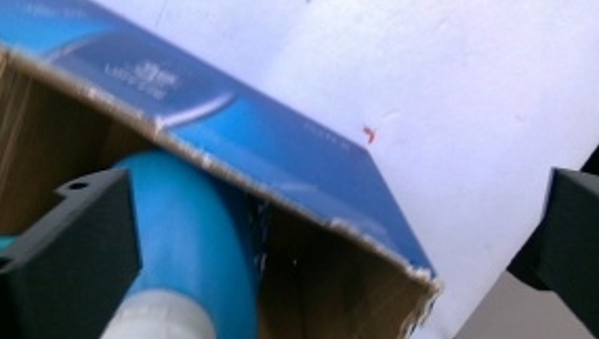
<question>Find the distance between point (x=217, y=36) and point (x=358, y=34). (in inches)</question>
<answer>~3.4 inches</answer>
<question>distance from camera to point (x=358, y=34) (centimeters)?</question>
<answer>~28.6 centimeters</answer>
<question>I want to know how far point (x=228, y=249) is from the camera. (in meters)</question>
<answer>~0.154 meters</answer>
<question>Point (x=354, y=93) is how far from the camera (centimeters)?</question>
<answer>~29.7 centimeters</answer>
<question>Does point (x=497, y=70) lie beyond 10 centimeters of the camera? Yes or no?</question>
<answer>yes</answer>
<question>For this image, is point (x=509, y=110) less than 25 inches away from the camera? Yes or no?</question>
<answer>yes</answer>
